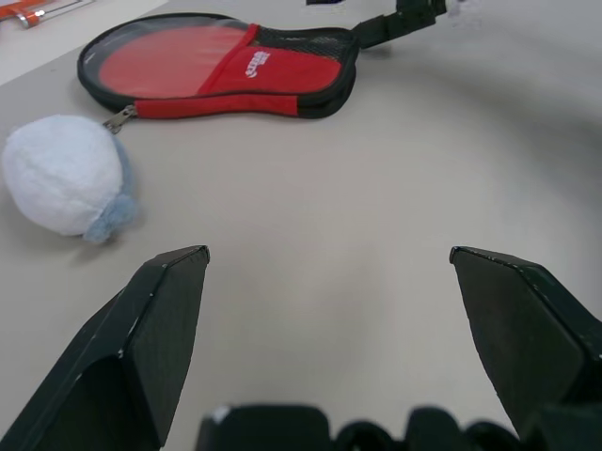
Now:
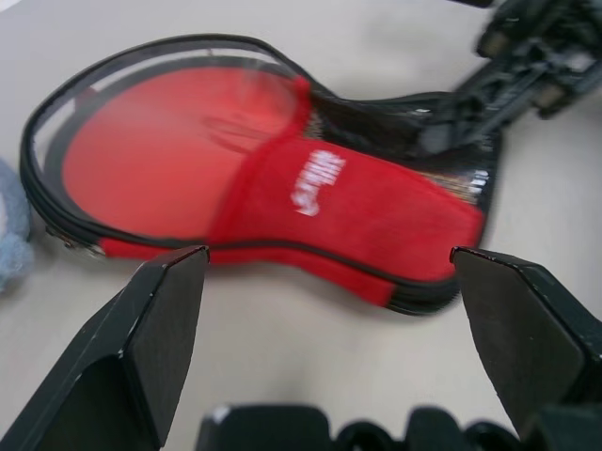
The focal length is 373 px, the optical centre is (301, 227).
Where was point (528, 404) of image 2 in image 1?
on the gripper
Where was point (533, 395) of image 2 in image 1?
on the gripper
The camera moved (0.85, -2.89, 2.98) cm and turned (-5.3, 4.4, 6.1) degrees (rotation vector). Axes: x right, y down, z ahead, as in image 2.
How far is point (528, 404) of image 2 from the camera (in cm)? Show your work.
In image 1: it moves with the camera, so can't triangulate
Depth by eye ≈ 7.0 cm
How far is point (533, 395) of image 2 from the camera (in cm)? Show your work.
In image 1: it moves with the camera, so can't triangulate
Depth by eye ≈ 6.9 cm
